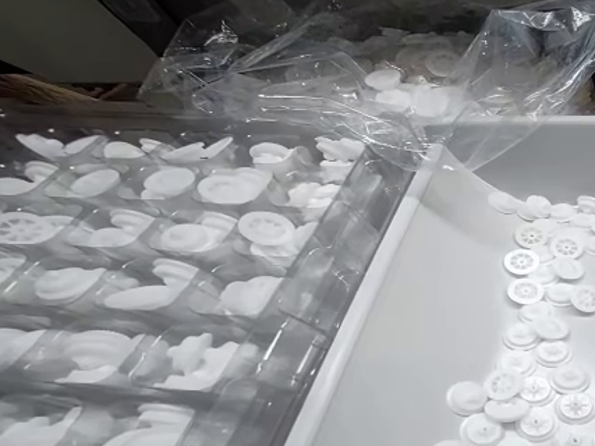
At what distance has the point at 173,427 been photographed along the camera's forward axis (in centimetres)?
23.6

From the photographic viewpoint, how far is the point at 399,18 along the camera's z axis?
38.8cm

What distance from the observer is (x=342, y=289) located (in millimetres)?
292

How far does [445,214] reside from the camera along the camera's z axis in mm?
345

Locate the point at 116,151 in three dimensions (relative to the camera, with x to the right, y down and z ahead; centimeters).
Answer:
(-10.5, -6.0, 44.2)

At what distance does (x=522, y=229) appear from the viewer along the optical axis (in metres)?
0.355

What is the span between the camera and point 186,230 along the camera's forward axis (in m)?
0.336

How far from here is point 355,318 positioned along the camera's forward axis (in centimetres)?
27.3

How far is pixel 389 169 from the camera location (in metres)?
0.362

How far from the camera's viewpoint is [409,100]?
0.376 metres
